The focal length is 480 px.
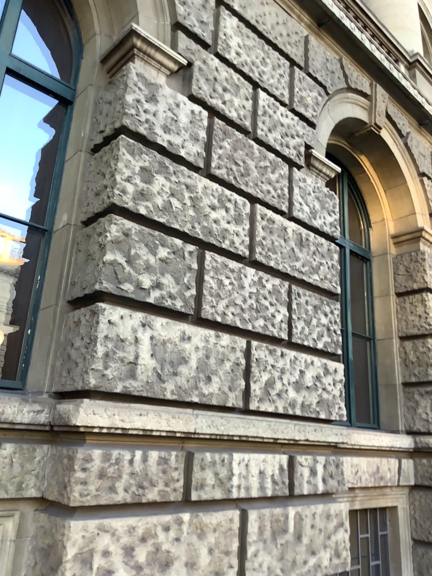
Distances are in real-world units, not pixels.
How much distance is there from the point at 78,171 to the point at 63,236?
45cm

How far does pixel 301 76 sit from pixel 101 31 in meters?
1.87

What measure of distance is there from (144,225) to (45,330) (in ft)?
2.69

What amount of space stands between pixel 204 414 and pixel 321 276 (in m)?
1.67

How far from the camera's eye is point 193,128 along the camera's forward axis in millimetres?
3225

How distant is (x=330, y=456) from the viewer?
3.58 metres

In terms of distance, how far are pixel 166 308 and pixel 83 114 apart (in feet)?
4.73

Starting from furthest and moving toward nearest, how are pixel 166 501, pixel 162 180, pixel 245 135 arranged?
pixel 245 135
pixel 162 180
pixel 166 501

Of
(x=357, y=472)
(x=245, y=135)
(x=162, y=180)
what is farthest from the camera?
(x=357, y=472)

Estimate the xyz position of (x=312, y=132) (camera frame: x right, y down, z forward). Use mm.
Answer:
(883, -1349, 4309)

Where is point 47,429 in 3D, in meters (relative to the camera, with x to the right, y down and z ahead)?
(-0.83, 0.73, 2.35)

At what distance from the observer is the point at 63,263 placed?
2.79 metres

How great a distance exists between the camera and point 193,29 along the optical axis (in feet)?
11.3

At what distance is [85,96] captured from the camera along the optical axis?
319 centimetres

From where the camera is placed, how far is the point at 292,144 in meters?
4.00

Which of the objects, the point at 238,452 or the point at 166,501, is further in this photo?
the point at 238,452

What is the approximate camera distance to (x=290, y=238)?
12.1ft

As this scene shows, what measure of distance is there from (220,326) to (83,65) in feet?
6.65

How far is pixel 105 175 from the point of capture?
2.77 m

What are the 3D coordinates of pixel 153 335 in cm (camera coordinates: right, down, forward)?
(-34, 29, 262)

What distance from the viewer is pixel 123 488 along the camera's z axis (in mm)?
2318

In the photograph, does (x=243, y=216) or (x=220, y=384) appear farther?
(x=243, y=216)

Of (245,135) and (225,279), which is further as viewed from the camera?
(245,135)
